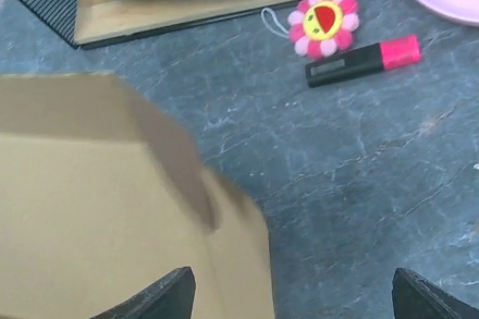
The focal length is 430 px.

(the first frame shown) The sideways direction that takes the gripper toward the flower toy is right.
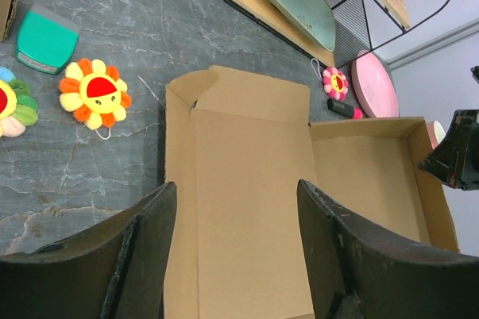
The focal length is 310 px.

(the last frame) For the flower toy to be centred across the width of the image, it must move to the right.
